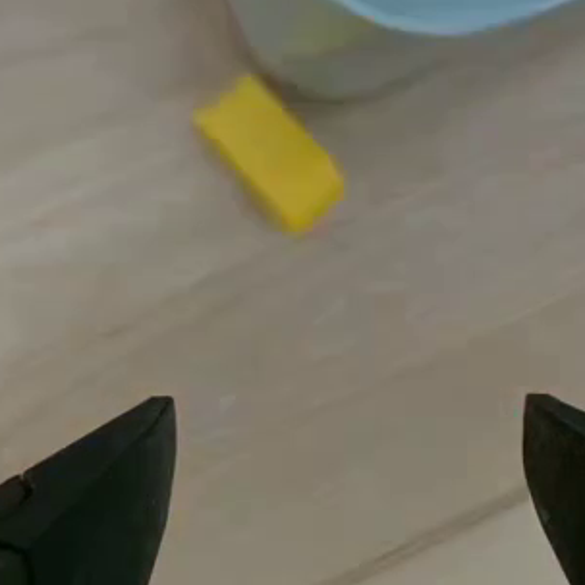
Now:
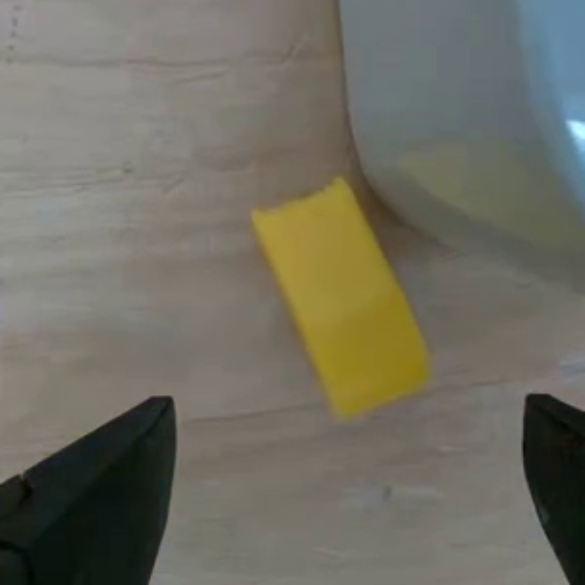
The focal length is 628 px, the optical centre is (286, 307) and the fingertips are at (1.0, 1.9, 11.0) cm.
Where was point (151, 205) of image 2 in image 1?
[124, 136]
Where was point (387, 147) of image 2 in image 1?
[270, 46]
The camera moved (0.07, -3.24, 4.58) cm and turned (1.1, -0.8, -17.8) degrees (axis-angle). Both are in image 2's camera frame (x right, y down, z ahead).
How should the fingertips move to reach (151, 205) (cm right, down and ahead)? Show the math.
In image 1: (124, 136)
Lens distortion: small
With the camera's turn undone = (124, 136) rotated by (-1.1, 0.8, 17.8) degrees = (192, 110)
Shift in y = 110 - 205 = -95 px
Pixels from centre = 110 - 307 = -197 px
Depth = (focal length * move down - pixels from centre * move ahead) / shift = (628 * (-3.24) - (-197) * 4.58) / (-95) = (-2034.72 - (-902.26)) / (-95) = -1132.46 / (-95) = 11.9 cm
Right of the camera = (x - centre x) * depth / focal length = (151 - 286) * 11.9 / 628 = -2.6 cm
Down from the camera = (y - centre y) * depth / focal length = (205 - 307) * 11.9 / 628 = -1.9 cm
From the fingertips = (right, down, depth) - fingertips = (-2.6, -1.9, 11.9) - (1.0, 1.9, 11.0) = (-3.6, -3.8, 0.9) cm
Would closing now pinch that exact spot? no
